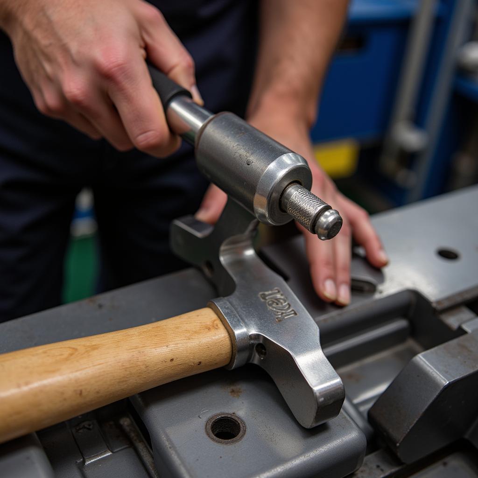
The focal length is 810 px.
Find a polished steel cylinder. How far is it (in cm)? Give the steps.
Location: (252, 168)
Edge pixels: (169, 103), (337, 231)
Size in the image = √((337 - 169)² + (231 - 103)²) = 211 px
Physical size ≈ 13.5 cm
Distance = focal length × physical size / size in the image = 810 × 13.5 / 211 = 51.8 cm
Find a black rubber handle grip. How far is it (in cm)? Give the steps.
Location: (165, 86)
Edge pixels: (147, 63), (190, 97)
Size in the image = √((190 - 147)² + (97 - 63)²) = 55 px
Physical size ≈ 4.0 cm
Distance = focal length × physical size / size in the image = 810 × 4.0 / 55 = 58.9 cm
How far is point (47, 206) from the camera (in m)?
0.78
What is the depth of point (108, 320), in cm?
56.4
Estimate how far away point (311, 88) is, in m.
0.77
